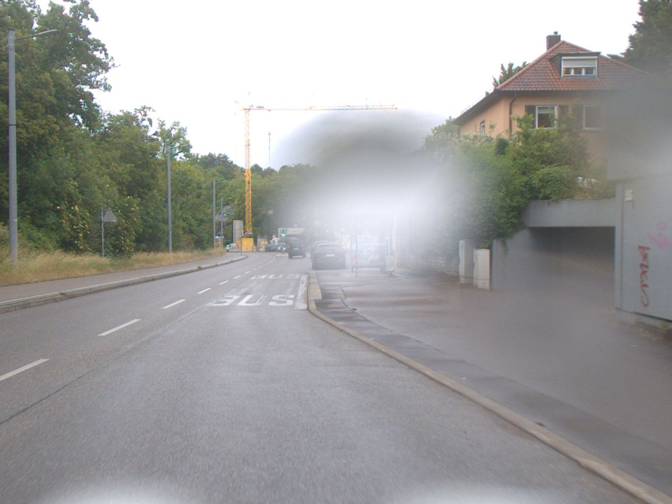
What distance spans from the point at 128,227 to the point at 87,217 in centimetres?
965

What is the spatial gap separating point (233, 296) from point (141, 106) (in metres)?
59.0

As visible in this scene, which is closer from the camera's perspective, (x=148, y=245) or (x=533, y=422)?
(x=533, y=422)

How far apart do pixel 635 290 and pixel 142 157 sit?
5534cm

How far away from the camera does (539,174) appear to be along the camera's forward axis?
79.1 ft

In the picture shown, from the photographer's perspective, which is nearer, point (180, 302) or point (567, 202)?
point (180, 302)

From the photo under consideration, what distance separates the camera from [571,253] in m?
25.2

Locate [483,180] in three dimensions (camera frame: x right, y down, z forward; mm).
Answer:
(4170, -1935, 23545)

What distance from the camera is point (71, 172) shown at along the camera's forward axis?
39.4 metres

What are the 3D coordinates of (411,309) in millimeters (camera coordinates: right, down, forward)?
(1548, 1138, 17073)

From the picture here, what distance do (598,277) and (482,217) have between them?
3820 millimetres

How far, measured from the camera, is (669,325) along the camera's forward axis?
475 inches

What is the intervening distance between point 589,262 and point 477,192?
4094mm

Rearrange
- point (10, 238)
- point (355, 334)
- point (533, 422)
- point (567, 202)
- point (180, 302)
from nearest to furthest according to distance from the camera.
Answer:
1. point (533, 422)
2. point (355, 334)
3. point (180, 302)
4. point (567, 202)
5. point (10, 238)

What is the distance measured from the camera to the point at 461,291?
20999 mm

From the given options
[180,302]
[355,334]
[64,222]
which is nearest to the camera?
[355,334]

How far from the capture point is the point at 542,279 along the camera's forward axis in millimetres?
24928

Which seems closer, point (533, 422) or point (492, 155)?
point (533, 422)

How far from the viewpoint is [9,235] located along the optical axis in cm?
3132

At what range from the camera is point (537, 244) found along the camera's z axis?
24741 millimetres

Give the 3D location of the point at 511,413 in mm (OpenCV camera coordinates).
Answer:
(1557, 1370, 7398)

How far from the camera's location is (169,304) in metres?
19.6

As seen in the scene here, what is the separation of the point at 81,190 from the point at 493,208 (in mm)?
26263
